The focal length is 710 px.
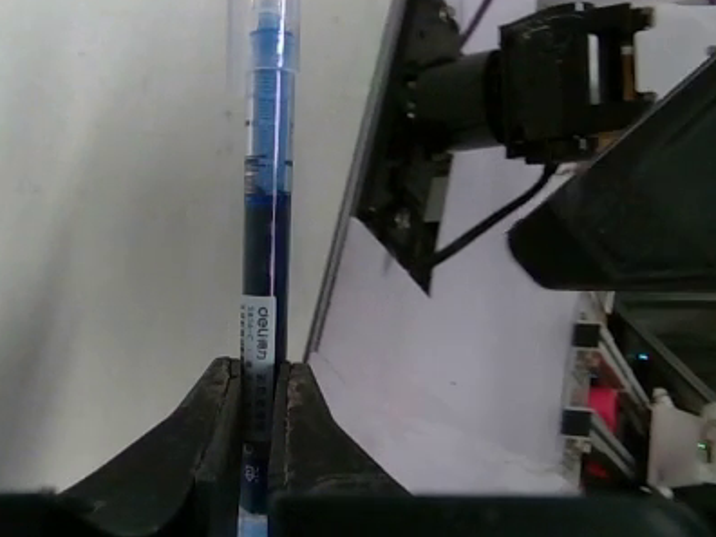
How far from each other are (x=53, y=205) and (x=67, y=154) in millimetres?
21

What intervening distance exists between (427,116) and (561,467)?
505 mm

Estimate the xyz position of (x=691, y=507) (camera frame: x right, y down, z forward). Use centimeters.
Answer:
(45.8, 33.0, 100.8)

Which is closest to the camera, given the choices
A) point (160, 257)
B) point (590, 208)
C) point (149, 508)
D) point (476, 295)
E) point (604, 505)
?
point (604, 505)

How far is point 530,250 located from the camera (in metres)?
0.121

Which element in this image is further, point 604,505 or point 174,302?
point 174,302

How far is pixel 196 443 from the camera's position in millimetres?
93

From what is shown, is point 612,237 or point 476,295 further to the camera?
point 476,295

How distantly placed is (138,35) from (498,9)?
44.3cm

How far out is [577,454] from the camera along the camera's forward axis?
849 millimetres

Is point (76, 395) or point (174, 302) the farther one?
point (174, 302)

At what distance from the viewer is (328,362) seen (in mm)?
411

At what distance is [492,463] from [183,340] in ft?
1.310

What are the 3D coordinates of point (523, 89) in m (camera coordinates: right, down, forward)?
(0.094, -0.102, 0.423)

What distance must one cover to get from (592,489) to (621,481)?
73 mm

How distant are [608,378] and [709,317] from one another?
218.6 cm

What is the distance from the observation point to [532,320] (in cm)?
73.7

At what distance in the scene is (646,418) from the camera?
1.057 m

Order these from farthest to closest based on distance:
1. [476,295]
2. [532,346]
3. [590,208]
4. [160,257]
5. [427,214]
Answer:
1. [532,346]
2. [476,295]
3. [427,214]
4. [160,257]
5. [590,208]

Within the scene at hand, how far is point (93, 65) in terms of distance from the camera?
277 mm

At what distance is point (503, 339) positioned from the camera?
663 mm

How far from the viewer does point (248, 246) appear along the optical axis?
14.1 cm

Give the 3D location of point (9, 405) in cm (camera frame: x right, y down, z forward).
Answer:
(-12.4, 4.9, 24.0)
